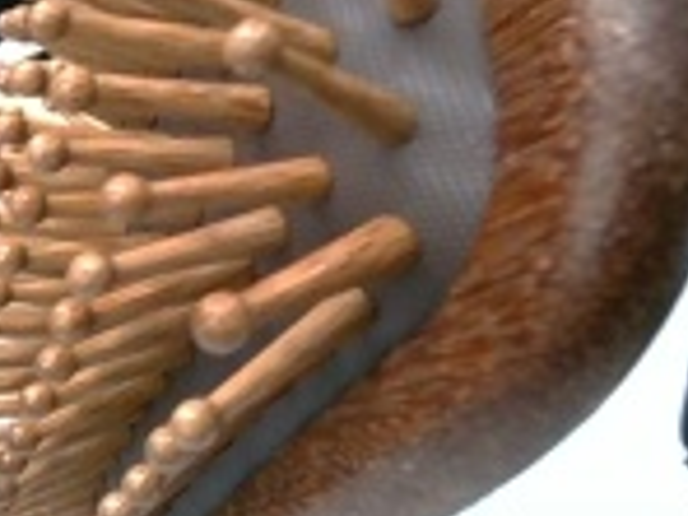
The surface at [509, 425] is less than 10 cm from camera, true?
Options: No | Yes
Yes

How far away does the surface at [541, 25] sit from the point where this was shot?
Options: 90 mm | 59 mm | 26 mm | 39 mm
59 mm

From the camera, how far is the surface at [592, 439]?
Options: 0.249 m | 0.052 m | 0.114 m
0.249 m

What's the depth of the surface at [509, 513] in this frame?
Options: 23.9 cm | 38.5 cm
23.9 cm

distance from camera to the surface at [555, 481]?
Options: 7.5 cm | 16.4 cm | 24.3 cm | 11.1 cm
24.3 cm

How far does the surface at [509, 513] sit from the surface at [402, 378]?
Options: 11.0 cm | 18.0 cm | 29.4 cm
18.0 cm

